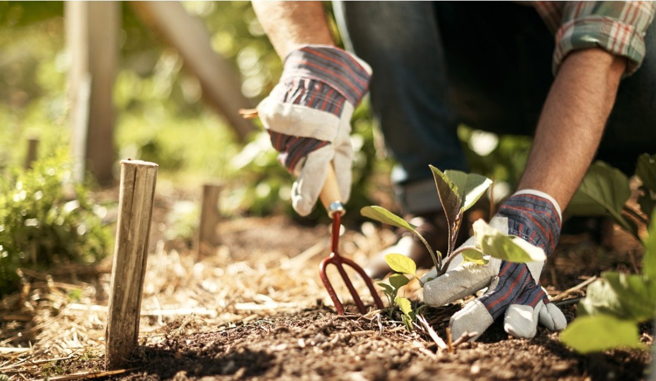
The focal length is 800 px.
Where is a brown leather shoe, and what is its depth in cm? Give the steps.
Pixel: (415, 245)
Opposite edges: (366, 272), (466, 229)
Apparent span = √((466 - 366)² + (272 - 229)²) = 109 px
Real span ≈ 15.9 cm
Distance from the camera = focal length × real span / apparent span = 800 × 15.9 / 109 = 116.7 cm
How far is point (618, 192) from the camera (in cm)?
102.2
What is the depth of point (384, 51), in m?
1.174
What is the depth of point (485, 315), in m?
0.814
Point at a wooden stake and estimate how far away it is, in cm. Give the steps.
Pixel: (129, 260)
Opposite edges: (116, 369), (138, 160)
Apparent span = √((138 - 116)² + (369 - 160)²) = 210 px
Real span ≈ 21.5 cm
Distance from the camera = focal length × real span / apparent span = 800 × 21.5 / 210 = 81.9 cm
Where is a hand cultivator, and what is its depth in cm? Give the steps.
Pixel: (334, 256)
Opposite edges: (253, 109), (365, 312)
Apparent span = √((365 - 253)² + (312 - 109)²) = 232 px
Real span ≈ 27.6 cm
Distance from the camera = focal length × real span / apparent span = 800 × 27.6 / 232 = 95.2 cm
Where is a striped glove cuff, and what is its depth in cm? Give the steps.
Pixel: (323, 79)
Opposite edges: (280, 78), (369, 79)
Apparent span = √((369 - 280)² + (79 - 78)²) = 89 px
Real span ≈ 10.5 cm
Distance from the camera = focal length × real span / apparent span = 800 × 10.5 / 89 = 94.4 cm
